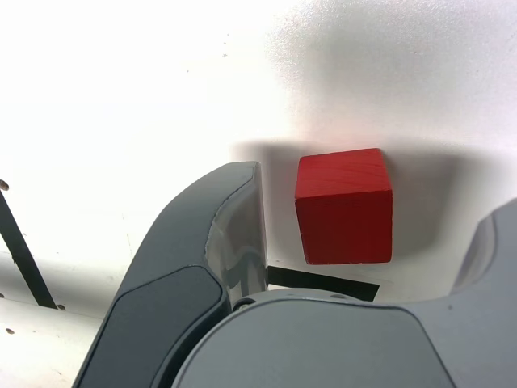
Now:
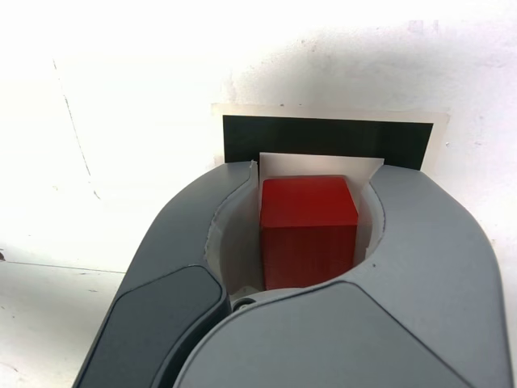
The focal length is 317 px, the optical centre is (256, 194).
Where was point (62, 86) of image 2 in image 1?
[126, 228]
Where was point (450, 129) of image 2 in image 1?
[391, 289]
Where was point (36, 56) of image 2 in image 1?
[111, 211]
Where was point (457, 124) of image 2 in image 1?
[396, 288]
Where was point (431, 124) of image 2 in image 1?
[378, 285]
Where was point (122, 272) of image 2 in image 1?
hidden
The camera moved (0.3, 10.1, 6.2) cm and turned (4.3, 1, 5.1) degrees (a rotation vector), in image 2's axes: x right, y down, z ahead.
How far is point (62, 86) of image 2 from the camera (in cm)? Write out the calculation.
Same point in image 1: (126, 228)
Lens distortion: small
Corrected for the turn = (126, 228) rotated by (-4.3, -1, -5.1) degrees = (123, 265)
Disparity in y = 265 − 86 = 179 px
Pixels from centre = 265 − 194 = 71 px
Depth = (focal length × move down − pixels from centre × move ahead) / disparity = (317 × 10.1 − 71 × 6.2) / 179 = (3201.7 − 440.2) / 179 = 2761.5 / 179 = 15.4 cm
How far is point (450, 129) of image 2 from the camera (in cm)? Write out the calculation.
Same point in image 1: (391, 289)
Lens distortion: small
Corrected for the turn = (391, 289) rotated by (-4.3, -1, -5.1) degrees = (397, 302)
Disparity in y = 302 − 129 = 173 px
Pixels from centre = 302 − 194 = 108 px
Depth = (focal length × move down − pixels from centre × move ahead) / disparity = (317 × 10.1 − 108 × 6.2) / 173 = (3201.7 − 669.6) / 173 = 2532.1 / 173 = 14.6 cm
